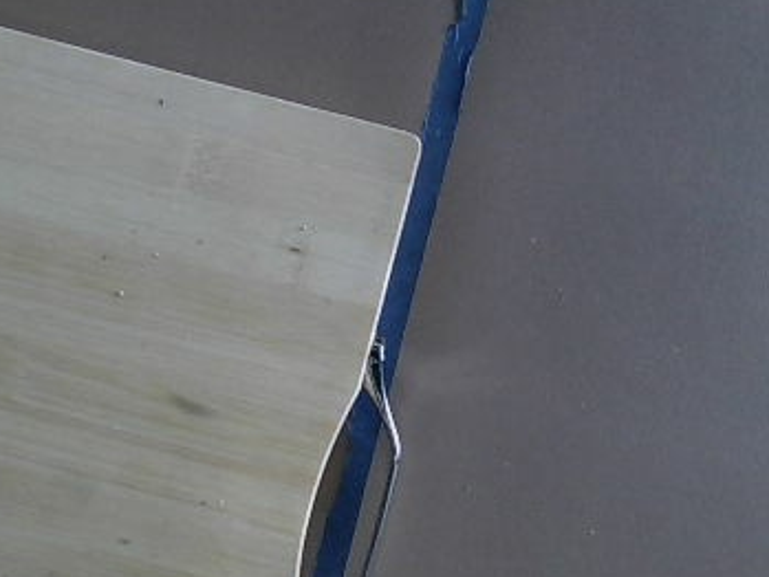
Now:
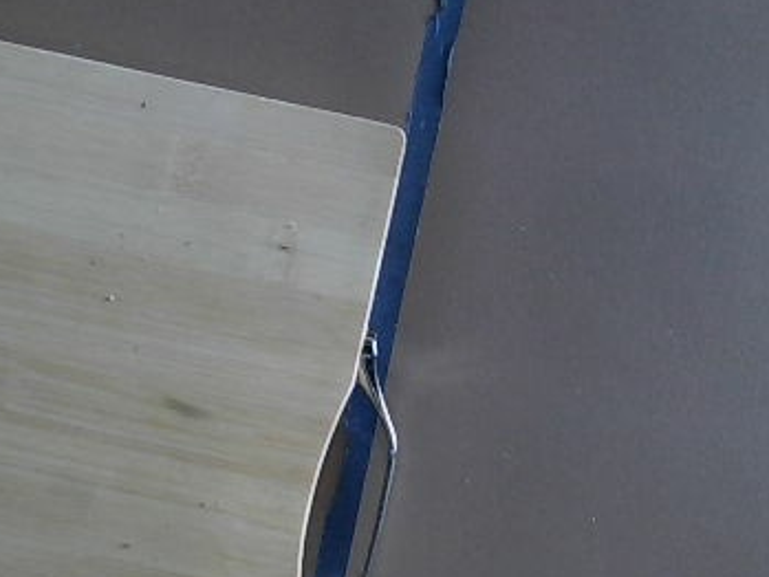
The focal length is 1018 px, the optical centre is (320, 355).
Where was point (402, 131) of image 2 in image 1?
[417, 138]
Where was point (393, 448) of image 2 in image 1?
[396, 453]
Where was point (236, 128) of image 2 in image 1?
[253, 129]
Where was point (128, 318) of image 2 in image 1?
[137, 314]
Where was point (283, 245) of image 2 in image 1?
[294, 247]
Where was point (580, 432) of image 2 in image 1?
[583, 445]
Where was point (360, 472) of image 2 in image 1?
[361, 476]
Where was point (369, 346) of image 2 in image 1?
[375, 351]
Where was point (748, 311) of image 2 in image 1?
[754, 331]
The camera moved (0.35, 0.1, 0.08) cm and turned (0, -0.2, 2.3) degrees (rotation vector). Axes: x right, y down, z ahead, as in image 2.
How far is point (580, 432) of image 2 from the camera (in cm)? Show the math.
Same point in image 1: (583, 445)
Lens distortion: small
With the camera's turn undone = (583, 445) rotated by (0, 0.2, -2.3) degrees = (590, 434)
Disparity in x = 590 - 580 = 10 px
Pixels from centre = 590 - 320 = 270 px
Depth = (focal length × move right - pixels from centre × move ahead) / disparity = (1018 × 0.35 - 270 × 0.08) / 10 = (356.3 - 21.6) / 10 = 334.7 / 10 = 33.5 cm
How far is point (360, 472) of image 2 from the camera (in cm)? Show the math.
Same point in image 1: (361, 476)
Lens distortion: small
With the camera's turn undone = (361, 476) rotated by (0, 0.2, -2.3) degrees = (369, 474)
Disparity in x = 369 - 360 = 9 px, too small to triangulate
Depth by eye ≈ 33.3 cm
